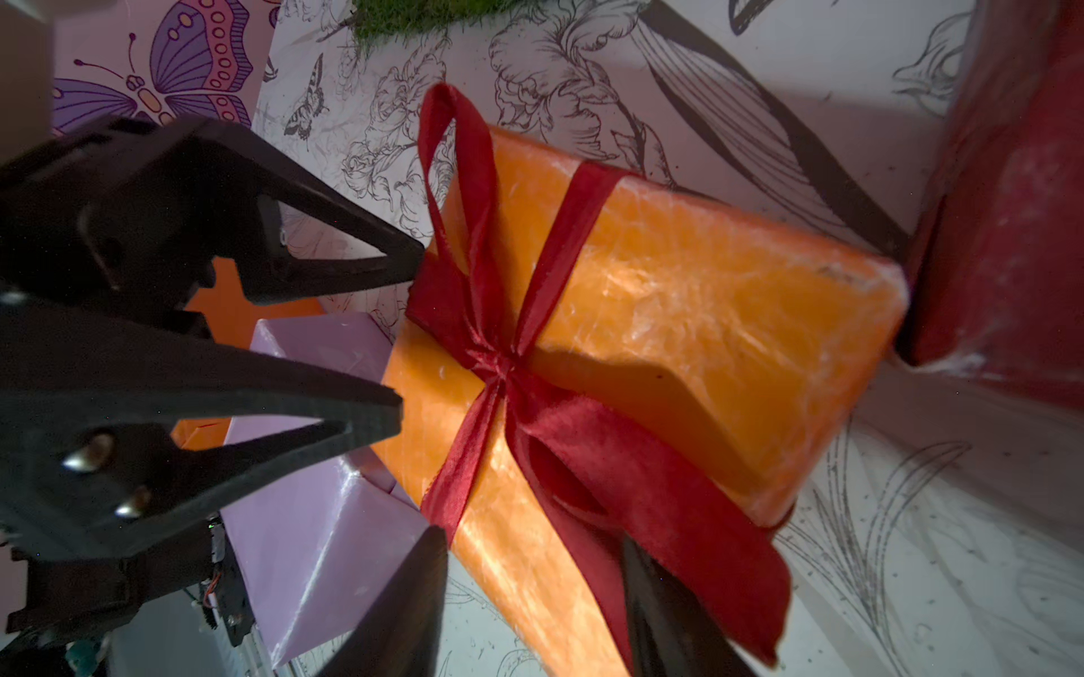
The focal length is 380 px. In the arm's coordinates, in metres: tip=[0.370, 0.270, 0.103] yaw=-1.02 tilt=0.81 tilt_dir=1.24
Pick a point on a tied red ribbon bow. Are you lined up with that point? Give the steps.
Tied red ribbon bow: pixel (611, 483)
Spot straight below the gripper: (554, 535)
Error right in the image ≈ 0.020 m
Error up in the image ≈ 0.017 m
Image right, in the arm's axes = (cos(yaw), sin(yaw)) = (cos(-1.02), sin(-1.02)) = (0.523, -0.852)
Image up, in the arm's axes = (-sin(yaw), cos(yaw)) = (0.852, 0.523)
Move = error right × image right + error up × image up = 0.020 × (0.523, -0.852) + 0.017 × (0.852, 0.523) = (0.025, -0.008) m
Target = tip + move = (0.370, 0.270) + (0.025, -0.008) = (0.395, 0.262) m
Distance to move = √(0.025² + (-0.008)²) = 0.026 m
Lined up (within 0.02 m)? 0.026 ≥ 0.02, so no
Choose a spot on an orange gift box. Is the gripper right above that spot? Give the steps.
Orange gift box: pixel (724, 322)
Spot straight below the gripper: (554, 535)
Error right in the image ≈ 0.044 m
Error up in the image ≈ 0.052 m
Image right, in the arm's axes = (cos(yaw), sin(yaw)) = (cos(-1.02), sin(-1.02)) = (0.523, -0.852)
Image up, in the arm's axes = (-sin(yaw), cos(yaw)) = (0.852, 0.523)
Move = error right × image right + error up × image up = 0.044 × (0.523, -0.852) + 0.052 × (0.852, 0.523) = (0.067, -0.010) m
Target = tip + move = (0.370, 0.270) + (0.067, -0.010) = (0.437, 0.260) m
Distance to move = √(0.067² + (-0.010)²) = 0.068 m
Lined up (within 0.02 m)? 0.068 ≥ 0.02, so no
